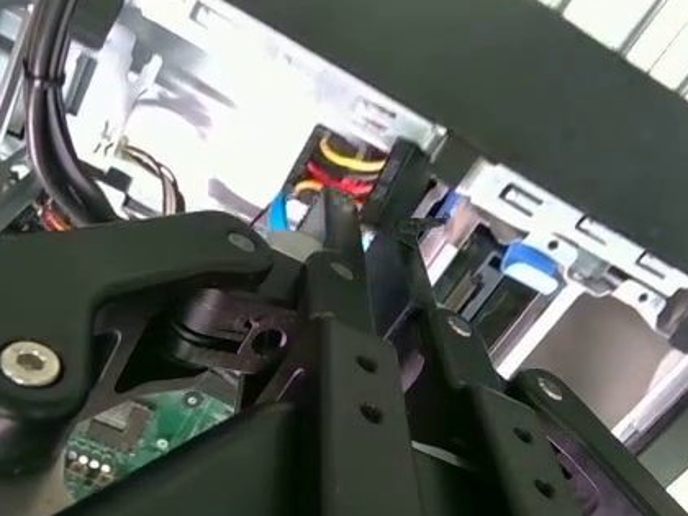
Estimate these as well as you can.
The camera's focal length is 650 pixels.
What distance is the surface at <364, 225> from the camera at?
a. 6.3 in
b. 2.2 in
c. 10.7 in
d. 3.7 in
a
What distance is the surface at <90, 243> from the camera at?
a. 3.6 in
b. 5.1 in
a
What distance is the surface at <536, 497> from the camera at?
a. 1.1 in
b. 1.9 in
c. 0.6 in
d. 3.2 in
d
